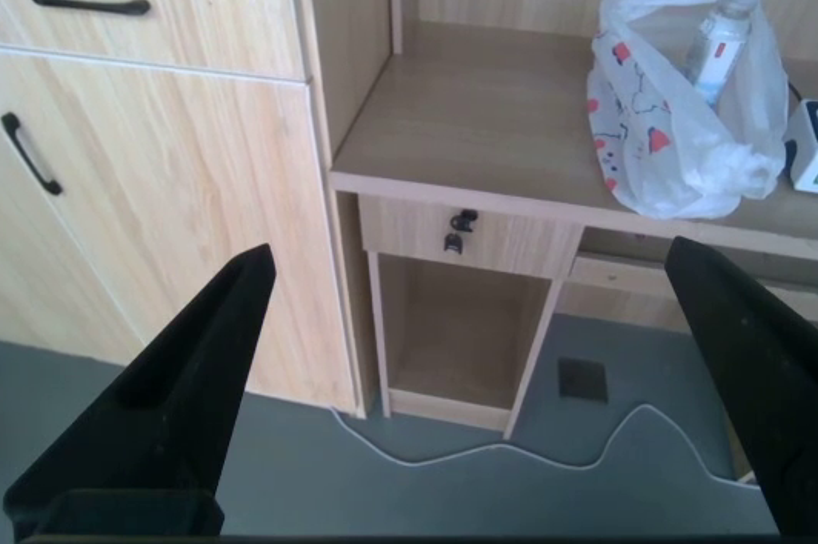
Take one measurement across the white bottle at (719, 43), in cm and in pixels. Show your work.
True size ≈ 4.6 cm
Opposite edges: (697, 34), (738, 51)
Size in the image = √((738 − 697)² + (51 − 34)²) = 44 px
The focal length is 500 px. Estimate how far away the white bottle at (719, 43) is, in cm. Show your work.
Distance from the camera = focal length × true size ÷ size in the image = 500 × 4.6 ÷ 44 = 52.3 cm
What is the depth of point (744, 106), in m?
0.54
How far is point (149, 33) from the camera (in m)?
0.48
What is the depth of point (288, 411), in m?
1.03
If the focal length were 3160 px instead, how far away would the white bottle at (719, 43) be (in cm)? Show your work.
Distance from the camera = focal length × true size ÷ size in the image = 3160 × 4.6 ÷ 44 = 330.4 cm
